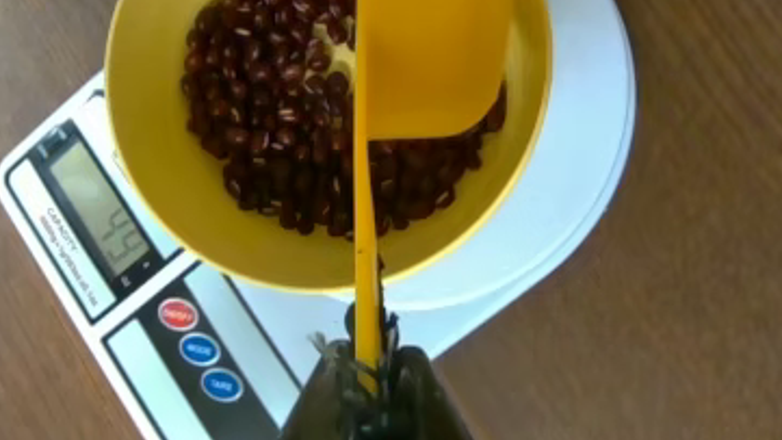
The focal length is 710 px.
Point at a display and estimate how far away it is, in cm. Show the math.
Location: (120, 241)
Edges: (61, 154), (132, 263)
Span in pixels = √((132 − 61)² + (263 − 154)²) = 130 px
Actual span ≈ 4.9 cm
Distance = focal length × actual span ÷ span in pixels = 710 × 4.9 ÷ 130 = 26.8 cm
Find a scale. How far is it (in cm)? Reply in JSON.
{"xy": [198, 337], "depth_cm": 24.4}
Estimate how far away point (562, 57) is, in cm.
21.8
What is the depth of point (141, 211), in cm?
25.3
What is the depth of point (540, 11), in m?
0.180
